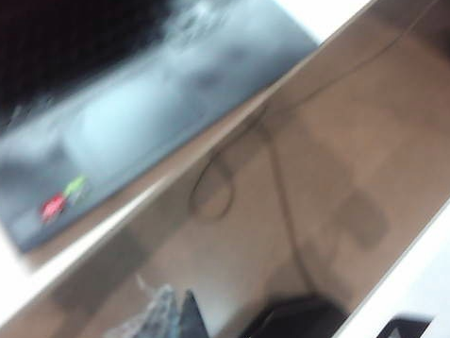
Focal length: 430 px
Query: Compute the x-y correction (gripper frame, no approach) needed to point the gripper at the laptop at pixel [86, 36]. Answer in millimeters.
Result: 130 mm to the left, then 46 mm down
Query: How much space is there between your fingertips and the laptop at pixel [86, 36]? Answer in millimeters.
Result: 386 mm
